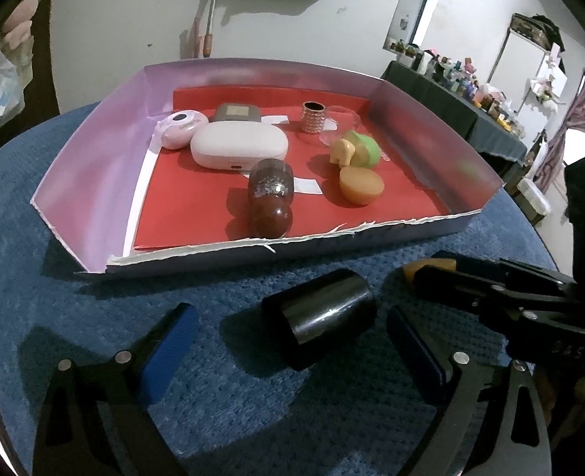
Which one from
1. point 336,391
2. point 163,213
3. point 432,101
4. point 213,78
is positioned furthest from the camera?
point 432,101

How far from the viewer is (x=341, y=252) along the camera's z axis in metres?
0.154

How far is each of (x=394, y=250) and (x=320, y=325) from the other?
0.103 meters

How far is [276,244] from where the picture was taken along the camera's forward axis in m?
0.102

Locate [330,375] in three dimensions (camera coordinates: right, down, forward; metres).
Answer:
(0.019, 0.069, 0.107)

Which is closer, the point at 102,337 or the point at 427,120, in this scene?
the point at 102,337

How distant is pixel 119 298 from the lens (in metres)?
0.106

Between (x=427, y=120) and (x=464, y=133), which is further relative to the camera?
(x=464, y=133)

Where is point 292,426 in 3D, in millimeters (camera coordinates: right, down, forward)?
(0, 88, 88)

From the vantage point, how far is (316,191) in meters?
0.187

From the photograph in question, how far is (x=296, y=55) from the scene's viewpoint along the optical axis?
3.139 ft

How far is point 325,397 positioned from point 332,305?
0.166ft

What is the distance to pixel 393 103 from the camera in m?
0.264

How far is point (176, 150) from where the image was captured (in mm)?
192

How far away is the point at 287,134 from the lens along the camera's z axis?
239mm

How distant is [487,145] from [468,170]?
1.237 meters

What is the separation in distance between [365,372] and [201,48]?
1138mm

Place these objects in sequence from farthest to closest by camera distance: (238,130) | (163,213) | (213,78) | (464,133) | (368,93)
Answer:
(464,133)
(368,93)
(213,78)
(238,130)
(163,213)

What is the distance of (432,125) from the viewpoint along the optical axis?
0.708 ft

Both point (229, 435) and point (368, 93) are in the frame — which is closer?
point (229, 435)

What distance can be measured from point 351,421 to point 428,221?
0.407 feet

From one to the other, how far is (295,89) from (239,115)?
0.313ft

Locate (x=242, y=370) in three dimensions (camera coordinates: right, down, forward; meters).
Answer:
(-0.024, 0.063, 0.101)
